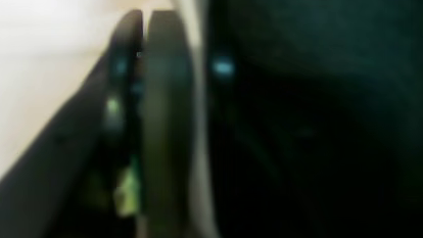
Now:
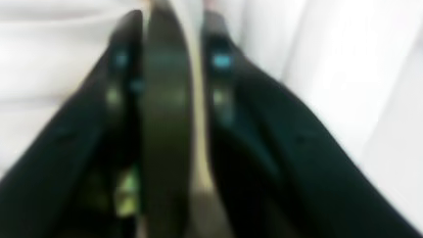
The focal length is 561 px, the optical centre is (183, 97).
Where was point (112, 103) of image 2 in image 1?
on the gripper
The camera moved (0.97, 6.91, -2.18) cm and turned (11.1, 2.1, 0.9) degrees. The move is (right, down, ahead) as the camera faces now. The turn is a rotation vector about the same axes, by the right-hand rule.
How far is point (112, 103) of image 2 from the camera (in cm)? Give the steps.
In image 1: it moves with the camera, so can't triangulate
Depth ≈ 9.2 cm
